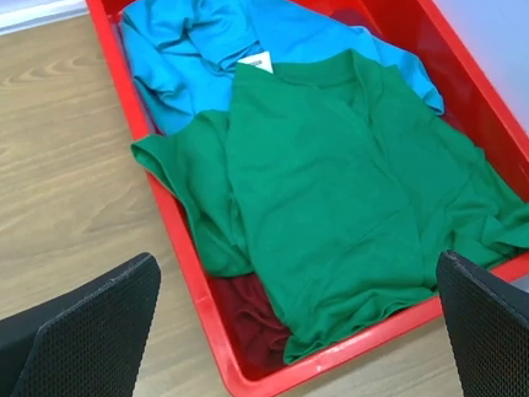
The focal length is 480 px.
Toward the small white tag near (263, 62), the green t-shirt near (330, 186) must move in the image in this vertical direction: up.
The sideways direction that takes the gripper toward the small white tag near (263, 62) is left.
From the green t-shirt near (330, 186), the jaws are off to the left as seen in the photo.
